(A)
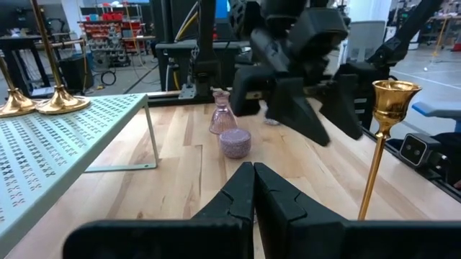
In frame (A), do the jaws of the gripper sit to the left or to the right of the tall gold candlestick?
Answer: Right
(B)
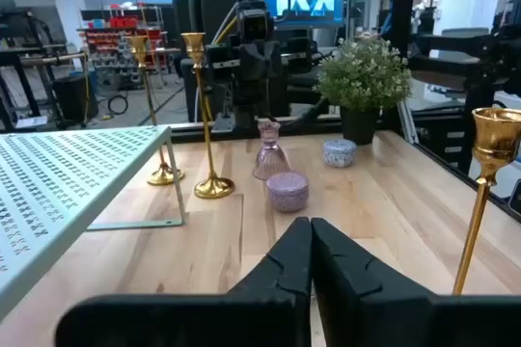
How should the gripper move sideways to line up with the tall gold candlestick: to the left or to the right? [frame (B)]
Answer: Right
